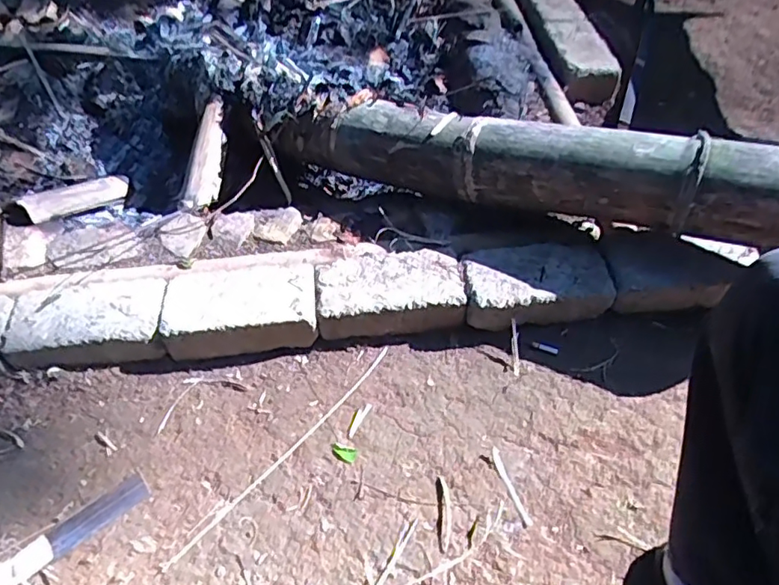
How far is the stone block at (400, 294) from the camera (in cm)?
85.0
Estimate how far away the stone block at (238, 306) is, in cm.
83.0
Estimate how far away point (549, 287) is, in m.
0.800
